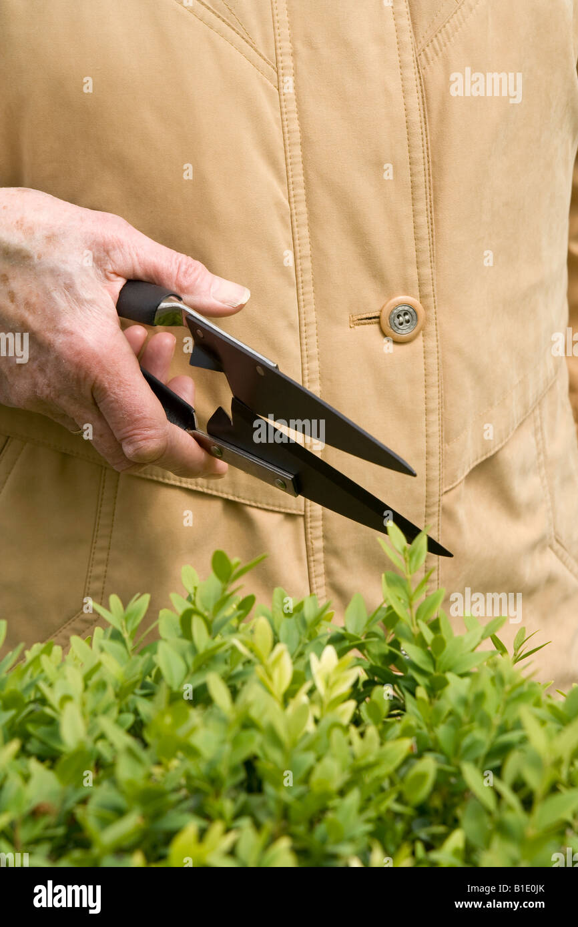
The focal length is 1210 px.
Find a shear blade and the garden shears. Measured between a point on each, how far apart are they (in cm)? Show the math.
Shear blade: at (314, 475), depth ~ 61.8 cm
Garden shears: at (267, 408), depth ~ 61.9 cm
Gap across the image ~ 4.2 cm
Depth gap = 61.9 - 61.8 = 0.1 cm
Total distance = sqrt(gap across the image**2 + depth gap**2) = sqrt(4.2**2 + 0.1**2) = 4.2 cm
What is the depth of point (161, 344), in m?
0.662
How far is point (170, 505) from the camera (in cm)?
68.7
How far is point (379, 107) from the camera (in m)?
0.668
